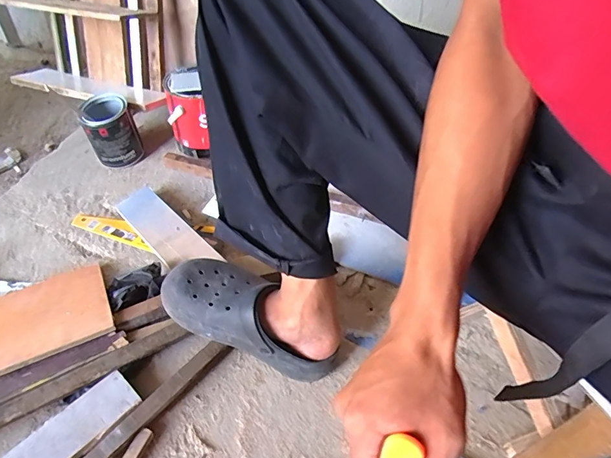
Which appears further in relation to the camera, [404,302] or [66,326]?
[66,326]

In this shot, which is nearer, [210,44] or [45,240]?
[210,44]

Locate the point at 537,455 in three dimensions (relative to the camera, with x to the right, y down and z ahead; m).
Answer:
(0.270, 0.268, 0.527)

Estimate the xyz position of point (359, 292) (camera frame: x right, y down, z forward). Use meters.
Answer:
(0.089, 0.111, 0.745)

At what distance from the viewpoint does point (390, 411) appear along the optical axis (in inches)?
10.88

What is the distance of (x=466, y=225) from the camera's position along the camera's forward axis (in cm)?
32.1

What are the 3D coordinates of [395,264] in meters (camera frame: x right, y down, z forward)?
(0.159, 0.066, 0.788)

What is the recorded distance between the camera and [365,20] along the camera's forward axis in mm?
425

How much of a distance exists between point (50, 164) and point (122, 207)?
262 mm

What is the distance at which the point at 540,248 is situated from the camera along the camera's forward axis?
362mm

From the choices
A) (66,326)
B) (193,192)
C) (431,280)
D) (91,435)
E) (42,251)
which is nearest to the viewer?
(431,280)

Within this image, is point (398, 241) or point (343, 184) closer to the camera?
point (343, 184)

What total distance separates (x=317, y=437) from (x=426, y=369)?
1.135ft

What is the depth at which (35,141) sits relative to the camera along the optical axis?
1.048 m

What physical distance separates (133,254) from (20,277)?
7.96 inches

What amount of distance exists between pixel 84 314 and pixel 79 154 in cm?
50.9

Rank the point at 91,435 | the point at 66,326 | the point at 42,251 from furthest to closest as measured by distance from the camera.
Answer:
1. the point at 42,251
2. the point at 66,326
3. the point at 91,435

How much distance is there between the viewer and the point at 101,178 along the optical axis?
90.7cm

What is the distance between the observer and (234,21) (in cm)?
40.3

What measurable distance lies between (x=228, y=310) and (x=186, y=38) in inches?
29.92

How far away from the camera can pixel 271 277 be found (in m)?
0.727

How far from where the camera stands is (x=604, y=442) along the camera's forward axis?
0.432 meters

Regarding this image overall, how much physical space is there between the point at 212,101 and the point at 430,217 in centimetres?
30.4
